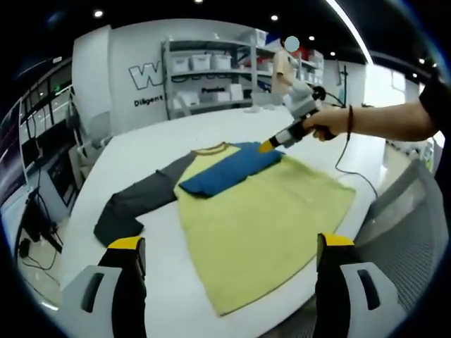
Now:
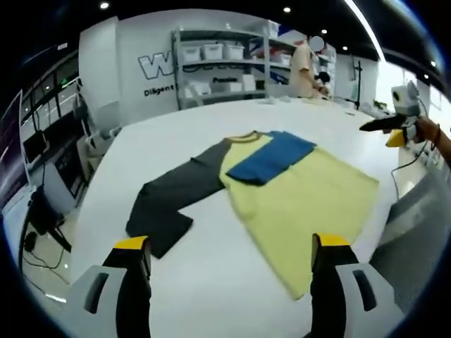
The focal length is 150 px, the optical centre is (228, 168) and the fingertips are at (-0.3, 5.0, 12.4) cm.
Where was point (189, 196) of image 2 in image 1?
[145, 206]
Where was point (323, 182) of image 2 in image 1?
[286, 189]
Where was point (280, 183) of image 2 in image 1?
[232, 195]
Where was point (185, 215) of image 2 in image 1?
[139, 222]
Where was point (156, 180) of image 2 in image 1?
[123, 191]
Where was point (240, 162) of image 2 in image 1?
[196, 174]
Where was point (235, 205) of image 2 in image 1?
[180, 216]
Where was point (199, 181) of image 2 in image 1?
[158, 192]
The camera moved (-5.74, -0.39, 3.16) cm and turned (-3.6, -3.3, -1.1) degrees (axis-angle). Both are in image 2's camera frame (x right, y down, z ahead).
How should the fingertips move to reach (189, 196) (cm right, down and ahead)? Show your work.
Match in image 1: (145, 206)
Lens distortion: too large to triangulate
Estimated depth ≈ 27.6 cm
Right of the camera ≈ -7.5 cm
Down from the camera ≈ 5.4 cm
From the fingertips = (right, down, depth) − fingertips = (-7.5, 5.4, 27.6) − (-0.3, 5.0, 12.4) = (-7.2, 0.4, 15.2) cm
If I closed now, would that point be between the fingertips? no
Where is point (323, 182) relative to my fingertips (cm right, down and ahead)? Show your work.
Match in image 1: (286, 189)
Lens distortion: too large to triangulate
Estimated depth ≈ 28.4 cm
Right of the camera ≈ 21.2 cm
Down from the camera ≈ 3.0 cm
From the fingertips = (right, down, depth) − fingertips = (21.2, 3.0, 28.4) − (-0.3, 5.0, 12.4) = (21.5, -2.0, 16.0) cm
If I closed now, would that point be between the fingertips? no
